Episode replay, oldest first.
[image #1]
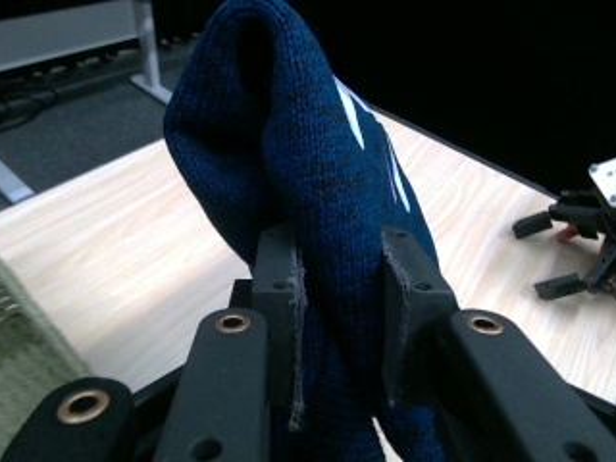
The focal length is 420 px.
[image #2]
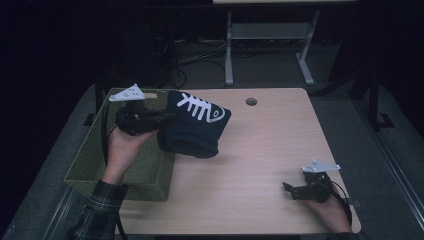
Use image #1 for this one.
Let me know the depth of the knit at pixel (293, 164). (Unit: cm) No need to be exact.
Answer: 9
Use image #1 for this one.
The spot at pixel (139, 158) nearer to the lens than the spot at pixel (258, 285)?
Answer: No
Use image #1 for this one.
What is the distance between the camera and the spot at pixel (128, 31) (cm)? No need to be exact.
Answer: 171
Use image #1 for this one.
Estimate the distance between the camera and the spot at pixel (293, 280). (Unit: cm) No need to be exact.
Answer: 8
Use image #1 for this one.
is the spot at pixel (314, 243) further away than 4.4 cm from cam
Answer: Yes
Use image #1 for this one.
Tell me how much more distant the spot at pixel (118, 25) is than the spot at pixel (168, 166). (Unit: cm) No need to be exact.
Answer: 115
